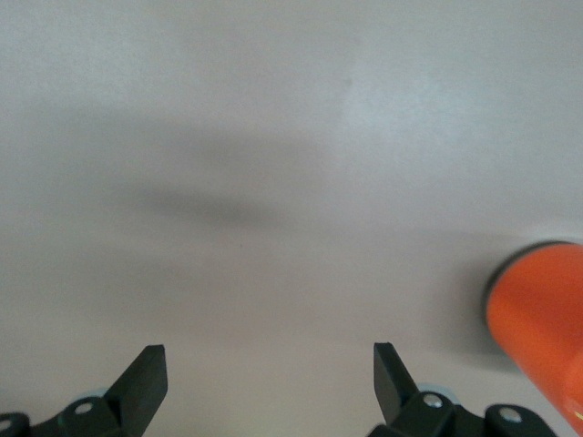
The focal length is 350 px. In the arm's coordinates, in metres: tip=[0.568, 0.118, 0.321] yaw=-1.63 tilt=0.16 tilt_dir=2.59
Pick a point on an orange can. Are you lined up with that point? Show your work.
Orange can: pixel (535, 290)
Spot straight below the gripper: (301, 204)
Gap right in the picture: about 0.278 m
Gap up in the picture: about -0.087 m
Picture right, in the arm's axes = (cos(yaw), sin(yaw)) = (cos(-1.63), sin(-1.63)) = (-0.059, -0.998)
Picture up, in the arm's axes = (-sin(yaw), cos(yaw)) = (0.998, -0.059)
Move = gap right * picture right + gap up * picture up = 0.278 * (-0.059, -0.998) + (-0.087) * (0.998, -0.059) = (-0.103, -0.272) m
Goal = tip + move = (0.568, 0.118) + (-0.103, -0.272) = (0.465, -0.154) m
Length of the move = sqrt((-0.103)^2 + (-0.272)^2) = 0.291 m
Lined up (within 0.02 m)? 0.291 >= 0.02, so no
